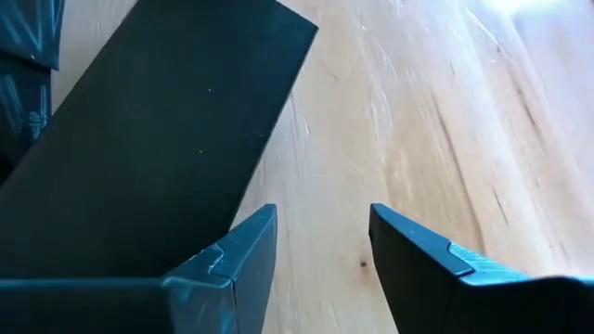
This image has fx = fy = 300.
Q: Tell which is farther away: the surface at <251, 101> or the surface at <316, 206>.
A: surface at <316, 206>
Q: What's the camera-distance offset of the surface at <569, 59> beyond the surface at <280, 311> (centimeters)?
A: 9
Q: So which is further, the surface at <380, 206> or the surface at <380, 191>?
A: surface at <380, 191>
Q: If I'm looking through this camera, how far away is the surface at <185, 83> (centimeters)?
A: 11
